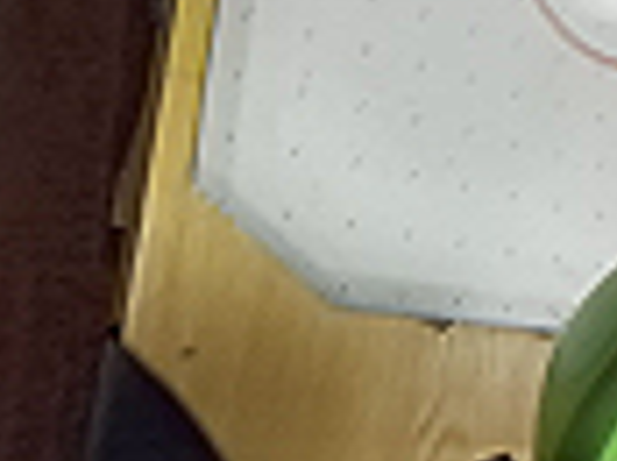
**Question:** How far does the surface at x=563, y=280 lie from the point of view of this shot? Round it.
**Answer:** 0.29 meters.

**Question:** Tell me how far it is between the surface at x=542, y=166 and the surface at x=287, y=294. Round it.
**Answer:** 0.14 meters.

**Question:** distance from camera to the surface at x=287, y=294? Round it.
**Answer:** 0.25 meters.

